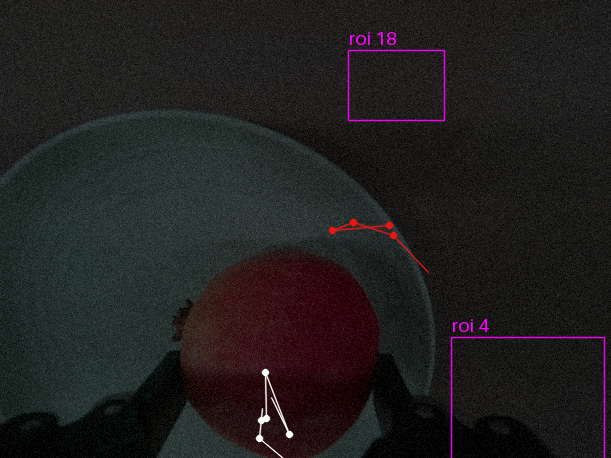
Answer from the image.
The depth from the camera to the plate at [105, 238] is 179 millimetres.
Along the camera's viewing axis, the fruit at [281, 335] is 122 millimetres out.
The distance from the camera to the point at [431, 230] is 175 millimetres.
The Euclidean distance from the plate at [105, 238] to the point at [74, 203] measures 21 millimetres.
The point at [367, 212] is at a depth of 160 millimetres.
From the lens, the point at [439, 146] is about 165 millimetres away.
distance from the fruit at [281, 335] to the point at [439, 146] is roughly 108 millimetres
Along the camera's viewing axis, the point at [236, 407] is 120 millimetres out.
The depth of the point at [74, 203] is 169 millimetres.
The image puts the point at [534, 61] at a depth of 155 millimetres.
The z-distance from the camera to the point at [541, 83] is 157 millimetres.
